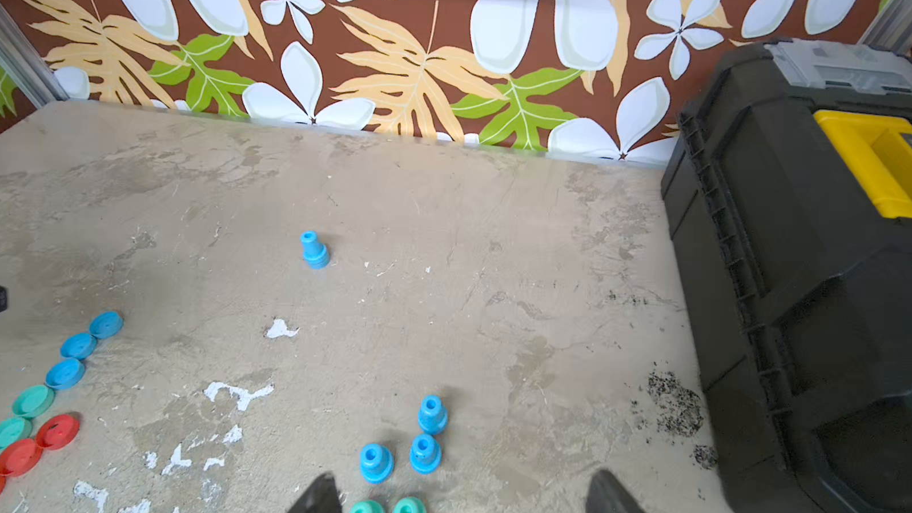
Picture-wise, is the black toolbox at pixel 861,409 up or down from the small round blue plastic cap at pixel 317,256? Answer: down
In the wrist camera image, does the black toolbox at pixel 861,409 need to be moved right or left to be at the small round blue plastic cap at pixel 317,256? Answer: left
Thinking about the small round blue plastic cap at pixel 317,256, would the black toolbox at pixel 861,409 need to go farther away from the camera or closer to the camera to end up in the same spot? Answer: farther
